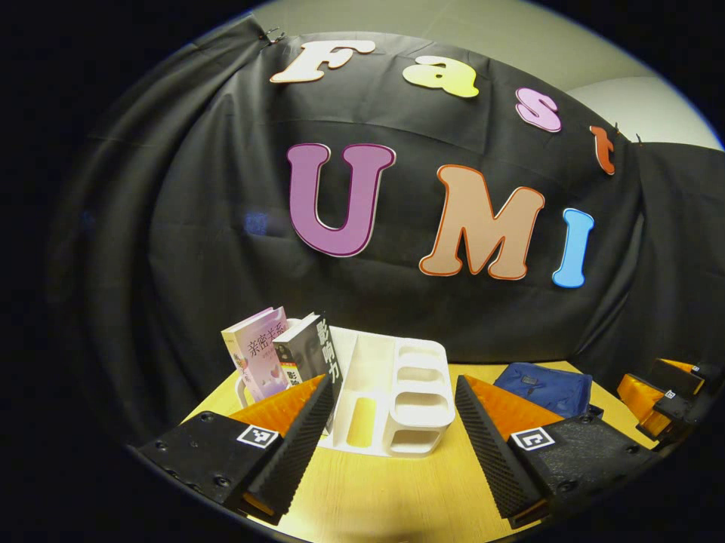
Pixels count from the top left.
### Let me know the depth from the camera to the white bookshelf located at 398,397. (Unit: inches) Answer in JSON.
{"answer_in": 12.7}

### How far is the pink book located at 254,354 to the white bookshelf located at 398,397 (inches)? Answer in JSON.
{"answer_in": 9.8}

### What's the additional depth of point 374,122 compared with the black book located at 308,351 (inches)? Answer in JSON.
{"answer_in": 5.0}

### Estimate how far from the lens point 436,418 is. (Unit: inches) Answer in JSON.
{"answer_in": 11.0}

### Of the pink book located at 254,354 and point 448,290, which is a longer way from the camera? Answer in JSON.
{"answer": "point 448,290"}

